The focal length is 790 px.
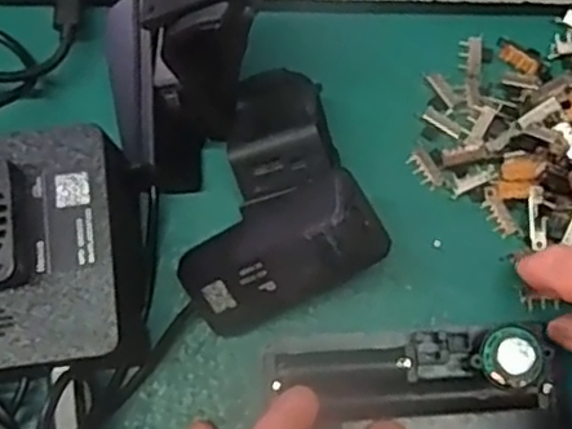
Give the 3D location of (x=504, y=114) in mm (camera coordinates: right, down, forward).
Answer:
(84, -38, 302)

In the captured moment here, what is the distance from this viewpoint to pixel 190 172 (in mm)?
303

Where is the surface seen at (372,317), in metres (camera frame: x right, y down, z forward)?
(0.032, 0.038, 0.289)

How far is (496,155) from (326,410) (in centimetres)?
11.4

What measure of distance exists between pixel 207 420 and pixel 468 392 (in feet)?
0.303

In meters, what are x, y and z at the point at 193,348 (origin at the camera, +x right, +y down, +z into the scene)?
(-0.034, 0.049, 0.286)

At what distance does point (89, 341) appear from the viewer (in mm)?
241

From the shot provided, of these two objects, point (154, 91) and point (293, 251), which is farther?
point (154, 91)

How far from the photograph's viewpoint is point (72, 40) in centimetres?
30.5

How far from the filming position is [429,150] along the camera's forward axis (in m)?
0.301

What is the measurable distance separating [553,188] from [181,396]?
0.154 meters

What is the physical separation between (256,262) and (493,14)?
14.5cm

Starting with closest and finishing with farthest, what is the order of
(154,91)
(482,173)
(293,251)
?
(293,251)
(154,91)
(482,173)

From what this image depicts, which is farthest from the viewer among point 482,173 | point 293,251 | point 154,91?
point 482,173

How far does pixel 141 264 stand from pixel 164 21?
0.297 ft

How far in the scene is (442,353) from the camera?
0.282m

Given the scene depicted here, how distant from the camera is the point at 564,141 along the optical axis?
28.7cm

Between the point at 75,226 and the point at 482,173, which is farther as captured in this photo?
the point at 482,173

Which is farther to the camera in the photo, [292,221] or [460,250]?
[460,250]

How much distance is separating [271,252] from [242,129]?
0.054 meters

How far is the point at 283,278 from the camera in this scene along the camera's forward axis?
0.819 feet

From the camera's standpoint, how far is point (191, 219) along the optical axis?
0.299 meters

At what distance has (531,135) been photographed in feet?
0.967
